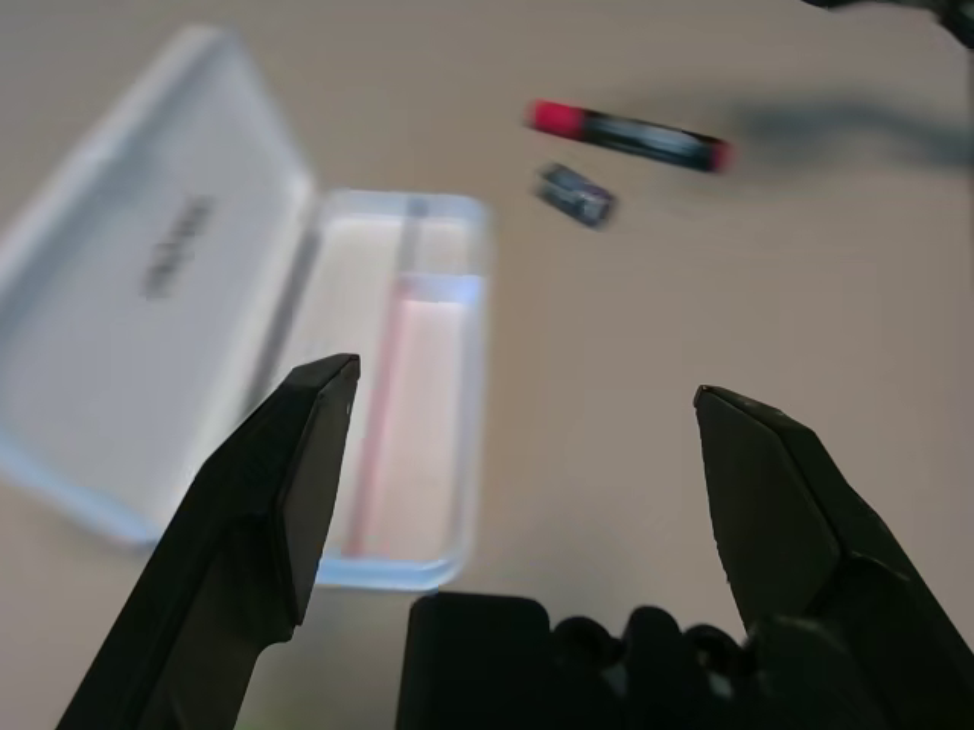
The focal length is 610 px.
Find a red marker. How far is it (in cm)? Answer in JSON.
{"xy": [685, 148], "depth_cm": 35.2}
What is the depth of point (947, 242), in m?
0.294
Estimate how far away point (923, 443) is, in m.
0.221
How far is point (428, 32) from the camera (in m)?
0.476
